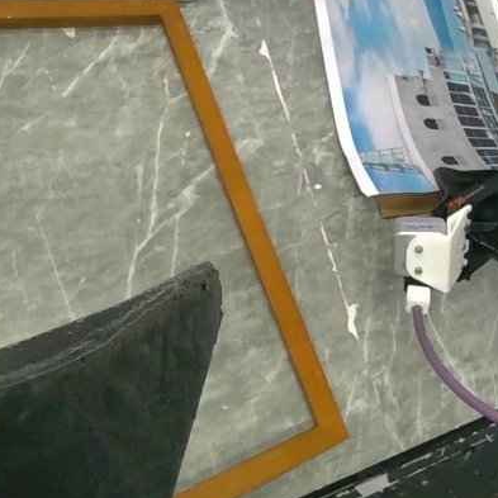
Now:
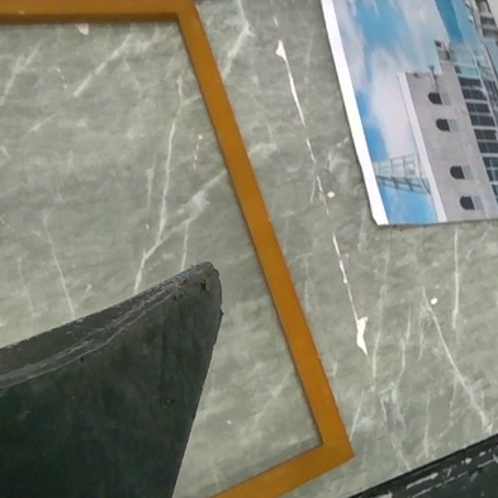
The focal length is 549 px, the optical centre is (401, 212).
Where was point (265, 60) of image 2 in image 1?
[249, 59]
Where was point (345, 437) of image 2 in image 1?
[339, 419]
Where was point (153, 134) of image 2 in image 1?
[142, 132]
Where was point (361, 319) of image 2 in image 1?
[352, 306]
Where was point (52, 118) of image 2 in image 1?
[42, 118]
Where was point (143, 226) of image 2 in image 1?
[135, 220]
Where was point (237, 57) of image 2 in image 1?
[222, 57]
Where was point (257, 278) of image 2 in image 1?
[248, 268]
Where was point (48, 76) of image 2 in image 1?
[37, 78]
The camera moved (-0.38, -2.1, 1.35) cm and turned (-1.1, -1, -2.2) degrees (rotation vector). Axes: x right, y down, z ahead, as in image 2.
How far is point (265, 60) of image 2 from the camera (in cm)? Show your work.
Same point in image 1: (249, 59)
Lens distortion: small
Corrected for the turn = (249, 59) rotated by (1.1, 1, 2.2) degrees = (265, 43)
Parallax in y = 43 - 60 = -17 px
Pixels from centre = 43 - 212 = -169 px
Depth = (focal length * move down - pixels from centre * move ahead) / parallax = (549 * (-2.1) - (-169) * 1.35) / (-17) = (-1152.9 - (-228.15)) / (-17) = -924.75 / (-17) = 54.4 cm
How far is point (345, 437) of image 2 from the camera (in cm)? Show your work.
Same point in image 1: (339, 419)
Lens distortion: small
Corrected for the turn = (339, 419) rotated by (1.1, 1, 2.2) degrees = (341, 404)
Parallax in y = 404 - 437 = -33 px
Pixels from centre = 404 - 212 = 192 px
Depth = (focal length * move down - pixels from centre * move ahead) / parallax = (549 * (-2.1) - 192 * 1.35) / (-33) = (-1152.9 - 259.2) / (-33) = -1412.1 / (-33) = 42.8 cm
